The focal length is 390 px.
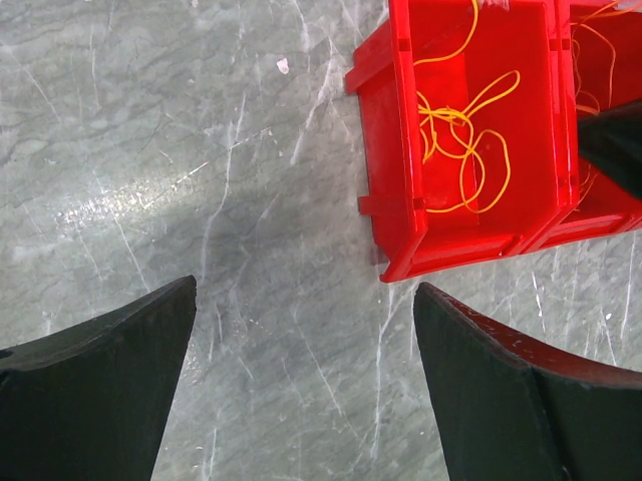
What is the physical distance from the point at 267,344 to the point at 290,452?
89mm

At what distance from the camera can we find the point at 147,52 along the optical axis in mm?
249

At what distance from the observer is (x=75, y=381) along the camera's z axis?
0.08 m

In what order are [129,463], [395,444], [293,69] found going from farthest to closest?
1. [395,444]
2. [293,69]
3. [129,463]

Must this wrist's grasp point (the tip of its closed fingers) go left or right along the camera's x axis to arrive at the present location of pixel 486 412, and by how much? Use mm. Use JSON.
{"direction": "right", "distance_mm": 42}

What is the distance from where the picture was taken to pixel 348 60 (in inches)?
11.48

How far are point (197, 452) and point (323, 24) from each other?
1.053ft

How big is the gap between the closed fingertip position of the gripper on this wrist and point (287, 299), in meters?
0.14

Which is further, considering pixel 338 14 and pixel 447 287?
pixel 447 287

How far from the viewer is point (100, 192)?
0.807 feet

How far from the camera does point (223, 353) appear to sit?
27.7 centimetres

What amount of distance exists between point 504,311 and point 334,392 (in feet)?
0.57

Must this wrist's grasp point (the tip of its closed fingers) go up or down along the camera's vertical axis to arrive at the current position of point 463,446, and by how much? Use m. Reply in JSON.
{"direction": "down", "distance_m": 0.033}

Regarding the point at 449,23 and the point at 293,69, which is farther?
the point at 293,69

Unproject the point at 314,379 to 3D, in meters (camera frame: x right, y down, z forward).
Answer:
(-0.004, 0.105, 0.301)

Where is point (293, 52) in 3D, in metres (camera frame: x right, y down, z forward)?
(-0.019, -0.136, 0.278)

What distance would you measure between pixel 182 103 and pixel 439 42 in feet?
0.61

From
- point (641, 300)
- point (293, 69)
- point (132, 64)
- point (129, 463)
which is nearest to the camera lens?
point (129, 463)

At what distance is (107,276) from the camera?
25.0 cm

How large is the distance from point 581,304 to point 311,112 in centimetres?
32.4

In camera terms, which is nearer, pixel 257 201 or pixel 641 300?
pixel 257 201

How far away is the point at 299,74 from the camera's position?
28.1 centimetres

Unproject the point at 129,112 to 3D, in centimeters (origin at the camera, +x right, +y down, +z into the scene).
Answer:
(-12.1, -8.3, 24.8)

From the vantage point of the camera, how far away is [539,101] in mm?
263

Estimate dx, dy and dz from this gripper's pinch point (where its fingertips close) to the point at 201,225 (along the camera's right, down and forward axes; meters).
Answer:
(-0.075, -0.029, 0.117)

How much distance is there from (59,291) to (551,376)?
0.881 feet

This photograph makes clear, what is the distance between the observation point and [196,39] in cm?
25.7
